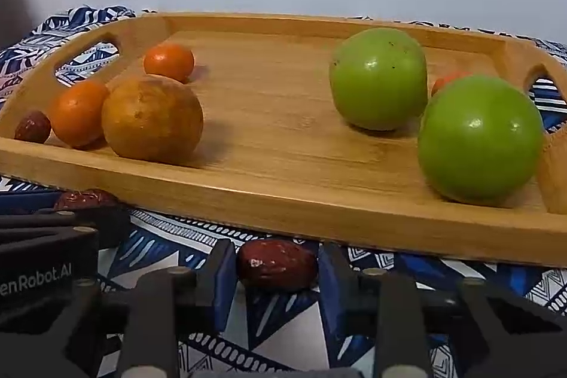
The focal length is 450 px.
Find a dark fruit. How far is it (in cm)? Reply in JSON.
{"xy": [34, 129], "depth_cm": 23.2}
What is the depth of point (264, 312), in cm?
15.7
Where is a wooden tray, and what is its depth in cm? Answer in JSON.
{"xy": [276, 161], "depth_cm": 23.2}
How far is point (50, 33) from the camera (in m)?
0.572
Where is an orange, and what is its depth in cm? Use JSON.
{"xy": [173, 61], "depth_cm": 30.7}
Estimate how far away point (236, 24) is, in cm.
40.8
